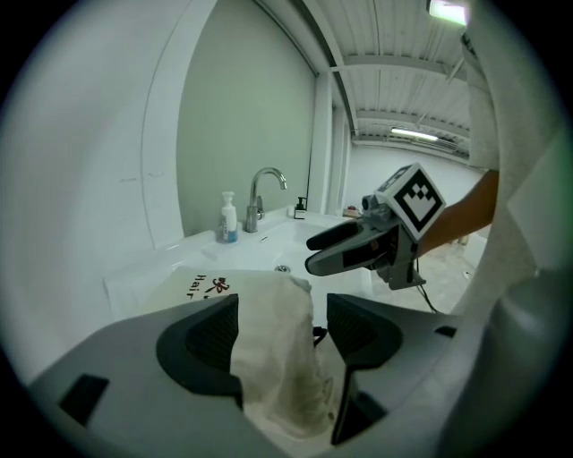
(1) camera to the spot at (389, 156) distance pls
[feet] No need to be exact.
Solution: 11
(2) From where the camera stands, is the spot at (346, 177) or the spot at (376, 236) closer?
Solution: spot at (376, 236)
(3) The spot at (386, 122): less than 3.3ft from camera?
Solution: no
(4) I want the one farther from the camera, the spot at (374, 183) or the spot at (344, 252).
Solution: spot at (374, 183)
